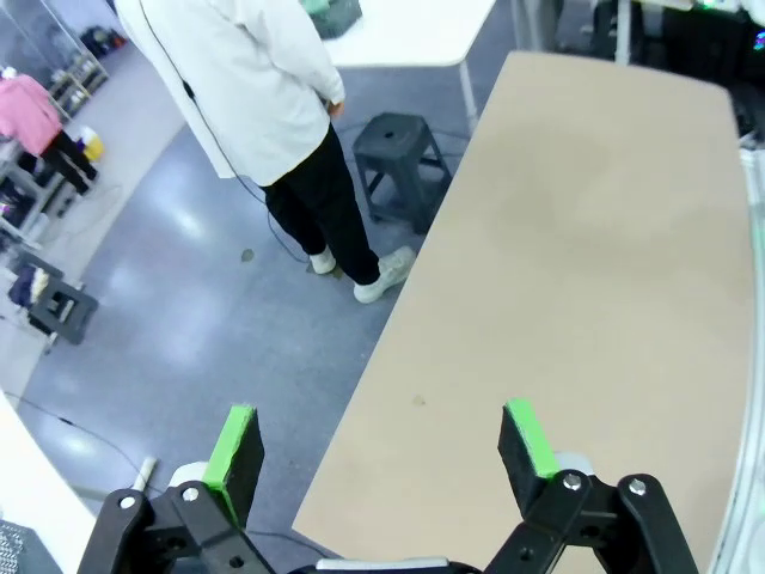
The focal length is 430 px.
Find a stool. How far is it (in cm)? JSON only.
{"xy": [391, 146], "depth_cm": 162.8}
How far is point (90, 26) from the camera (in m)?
3.51
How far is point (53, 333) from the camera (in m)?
2.39
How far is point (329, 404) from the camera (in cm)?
164.9
